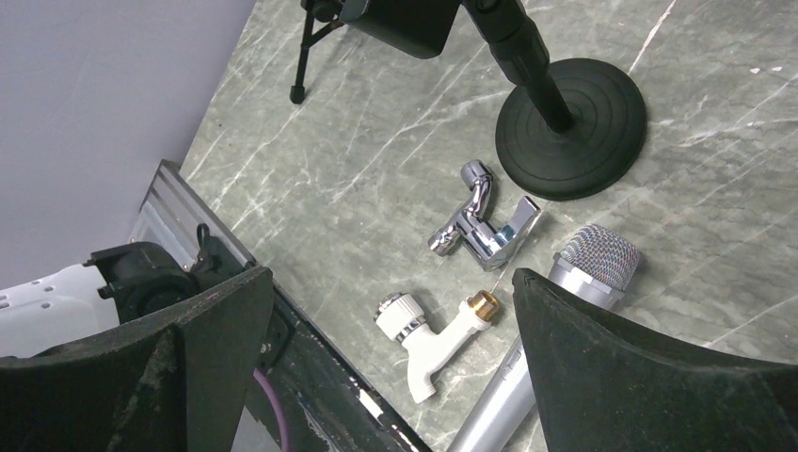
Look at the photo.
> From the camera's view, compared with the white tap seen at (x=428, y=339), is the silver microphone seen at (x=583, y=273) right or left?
Right
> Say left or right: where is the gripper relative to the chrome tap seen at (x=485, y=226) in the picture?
Left
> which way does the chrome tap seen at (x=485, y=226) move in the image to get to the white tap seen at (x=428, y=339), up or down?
Down
